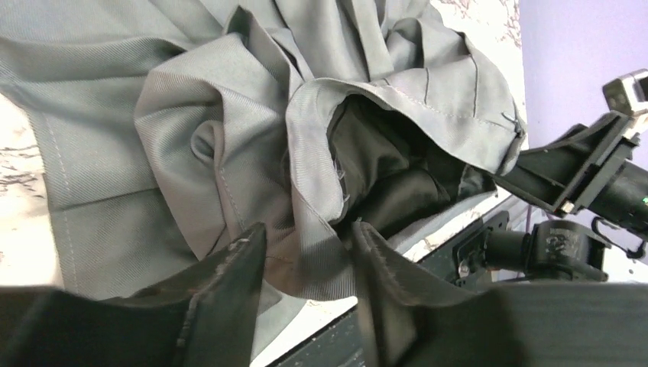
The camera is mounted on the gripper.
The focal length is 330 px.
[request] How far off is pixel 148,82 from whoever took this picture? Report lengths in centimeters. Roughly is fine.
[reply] About 17 centimeters.
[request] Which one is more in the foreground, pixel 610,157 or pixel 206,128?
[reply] Pixel 206,128 is nearer the lens.
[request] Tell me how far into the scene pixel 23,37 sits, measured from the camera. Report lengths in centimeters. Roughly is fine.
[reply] The camera is 17 centimeters from pixel 23,37.
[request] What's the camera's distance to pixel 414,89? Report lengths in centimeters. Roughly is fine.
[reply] I'd estimate 21 centimeters.
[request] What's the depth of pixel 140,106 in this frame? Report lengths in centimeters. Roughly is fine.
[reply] Its depth is about 17 centimeters.
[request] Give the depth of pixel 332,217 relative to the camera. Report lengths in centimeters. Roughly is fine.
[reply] Looks like 16 centimeters.
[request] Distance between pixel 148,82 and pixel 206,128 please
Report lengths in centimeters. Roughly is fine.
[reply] Best guess: 4 centimeters.
